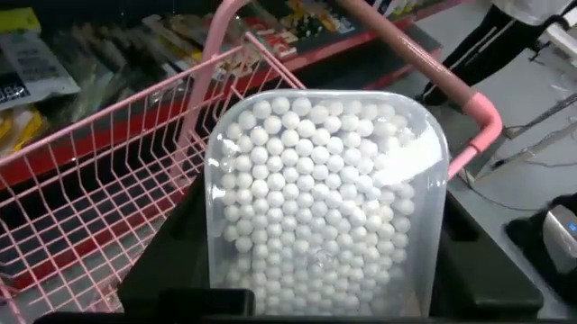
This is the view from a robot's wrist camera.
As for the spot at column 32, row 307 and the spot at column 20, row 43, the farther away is the spot at column 32, row 307.
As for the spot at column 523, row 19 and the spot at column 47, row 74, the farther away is the spot at column 523, row 19.
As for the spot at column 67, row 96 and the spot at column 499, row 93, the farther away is the spot at column 499, row 93.
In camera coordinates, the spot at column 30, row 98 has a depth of 54.0 cm.
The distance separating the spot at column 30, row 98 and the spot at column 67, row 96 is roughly 6.1 cm.
